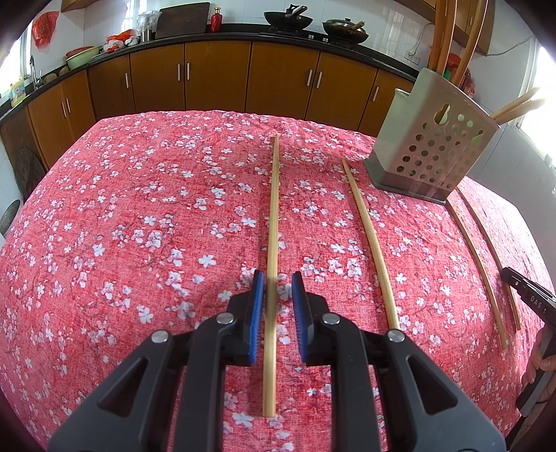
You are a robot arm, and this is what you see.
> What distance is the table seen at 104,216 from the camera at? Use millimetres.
137 mm
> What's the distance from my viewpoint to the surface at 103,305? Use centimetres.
9.6 cm
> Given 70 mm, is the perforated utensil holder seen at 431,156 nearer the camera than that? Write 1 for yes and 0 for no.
0
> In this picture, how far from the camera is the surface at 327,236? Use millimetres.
161 mm
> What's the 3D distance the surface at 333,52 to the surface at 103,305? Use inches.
53.1 in
